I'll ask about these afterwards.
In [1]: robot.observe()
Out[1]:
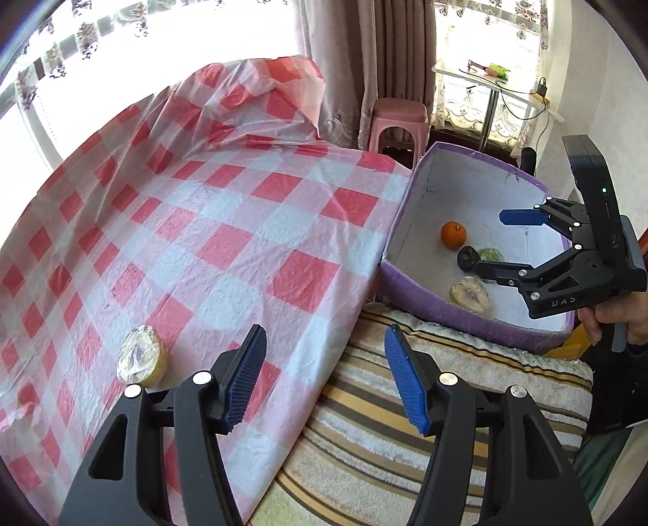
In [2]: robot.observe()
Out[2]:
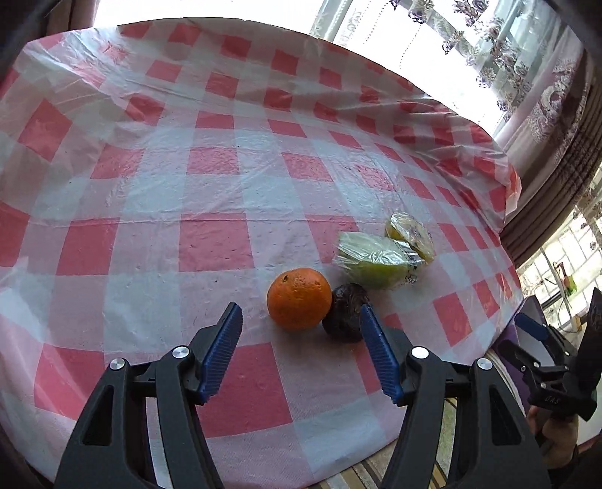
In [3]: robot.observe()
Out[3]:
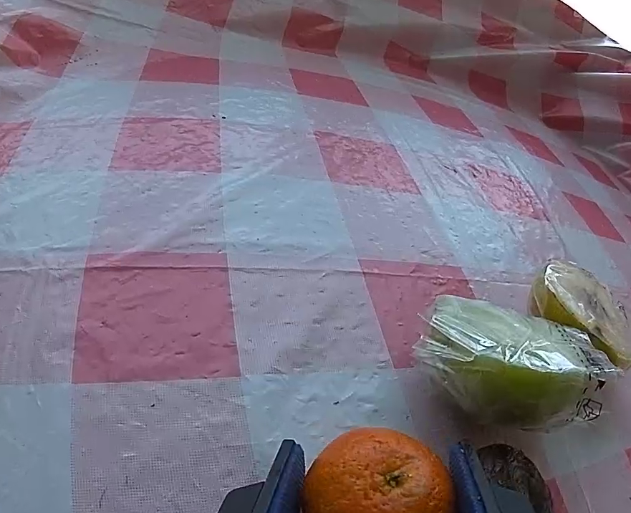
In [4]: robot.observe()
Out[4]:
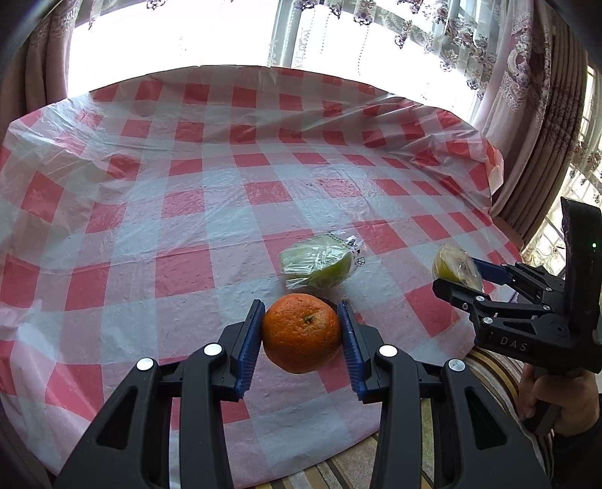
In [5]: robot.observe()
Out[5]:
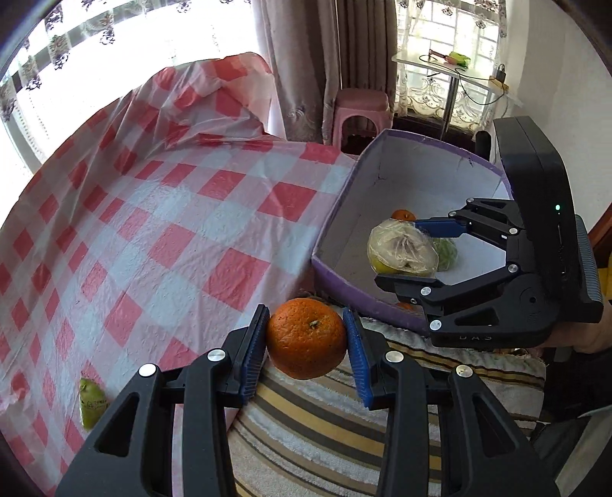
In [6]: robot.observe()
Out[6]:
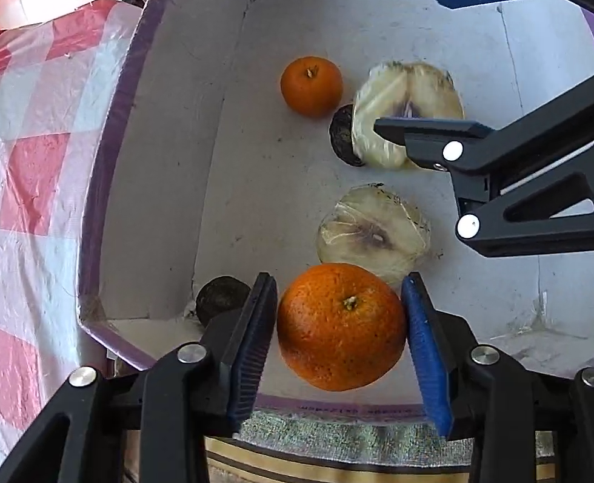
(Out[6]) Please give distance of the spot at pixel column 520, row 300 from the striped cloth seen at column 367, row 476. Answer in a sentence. The distance is about 16.1 cm.
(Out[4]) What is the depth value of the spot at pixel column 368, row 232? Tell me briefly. Maybe 27.9 cm.
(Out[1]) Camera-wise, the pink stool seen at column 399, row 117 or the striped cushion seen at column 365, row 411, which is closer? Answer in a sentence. The closer one is the striped cushion.
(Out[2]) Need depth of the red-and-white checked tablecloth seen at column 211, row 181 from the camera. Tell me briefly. 20.8 cm.
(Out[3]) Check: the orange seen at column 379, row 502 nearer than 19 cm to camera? yes
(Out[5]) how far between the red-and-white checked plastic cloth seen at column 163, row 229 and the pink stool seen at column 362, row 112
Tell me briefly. Close to 108.4 cm.
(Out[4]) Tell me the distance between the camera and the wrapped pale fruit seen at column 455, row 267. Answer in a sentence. I'd estimate 16.8 cm.
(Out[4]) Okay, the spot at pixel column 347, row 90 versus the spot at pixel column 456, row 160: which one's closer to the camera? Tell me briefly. Looks like the spot at pixel column 456, row 160.
